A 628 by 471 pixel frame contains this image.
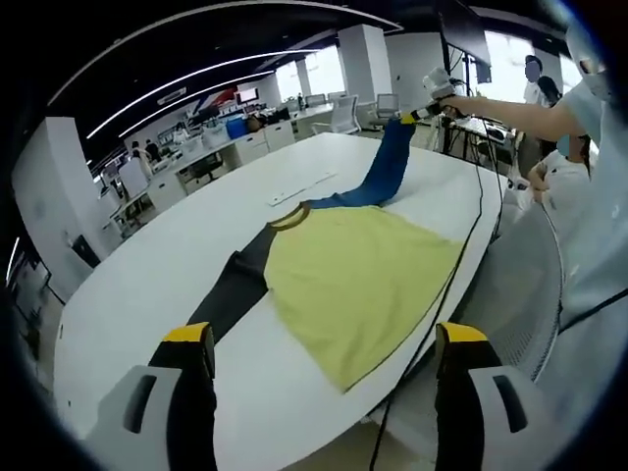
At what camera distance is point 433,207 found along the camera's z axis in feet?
1.653

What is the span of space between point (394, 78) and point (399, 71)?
0.246 m

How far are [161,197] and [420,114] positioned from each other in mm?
2465

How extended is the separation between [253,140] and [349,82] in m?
3.017

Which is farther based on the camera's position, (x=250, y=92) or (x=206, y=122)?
(x=206, y=122)

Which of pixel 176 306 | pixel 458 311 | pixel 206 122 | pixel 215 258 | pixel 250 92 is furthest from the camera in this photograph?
pixel 206 122

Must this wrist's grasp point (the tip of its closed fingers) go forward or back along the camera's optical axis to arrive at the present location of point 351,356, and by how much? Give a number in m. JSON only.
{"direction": "forward", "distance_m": 0.143}

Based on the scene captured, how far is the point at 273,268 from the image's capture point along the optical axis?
1.417 feet

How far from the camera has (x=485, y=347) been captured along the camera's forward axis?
0.064m

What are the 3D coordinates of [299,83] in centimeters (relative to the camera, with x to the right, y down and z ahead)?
(-81.7, -534.7, 574.1)

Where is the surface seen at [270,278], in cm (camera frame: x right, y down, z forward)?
(-10.6, 8.1, 40.1)

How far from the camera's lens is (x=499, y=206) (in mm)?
452

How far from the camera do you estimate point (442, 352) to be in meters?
0.077

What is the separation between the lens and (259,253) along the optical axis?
47.8 centimetres

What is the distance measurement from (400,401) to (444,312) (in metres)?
0.162

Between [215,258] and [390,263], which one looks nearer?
[390,263]

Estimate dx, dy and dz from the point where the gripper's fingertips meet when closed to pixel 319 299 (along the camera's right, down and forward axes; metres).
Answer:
(-0.004, 0.060, 0.232)

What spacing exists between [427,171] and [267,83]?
8.070m

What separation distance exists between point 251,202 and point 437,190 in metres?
0.624

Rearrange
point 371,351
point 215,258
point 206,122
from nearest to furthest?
1. point 371,351
2. point 215,258
3. point 206,122

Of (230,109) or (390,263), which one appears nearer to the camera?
(390,263)

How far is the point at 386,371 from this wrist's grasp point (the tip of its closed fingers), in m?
0.205

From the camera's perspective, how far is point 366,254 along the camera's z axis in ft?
1.378

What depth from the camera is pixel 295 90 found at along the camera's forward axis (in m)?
5.871

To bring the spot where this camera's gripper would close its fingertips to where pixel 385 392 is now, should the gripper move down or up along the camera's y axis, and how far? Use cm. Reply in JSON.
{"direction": "down", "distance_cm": 16.3}

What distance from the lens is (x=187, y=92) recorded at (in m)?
4.368

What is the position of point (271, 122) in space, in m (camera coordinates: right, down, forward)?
(-0.692, -1.537, 2.398)
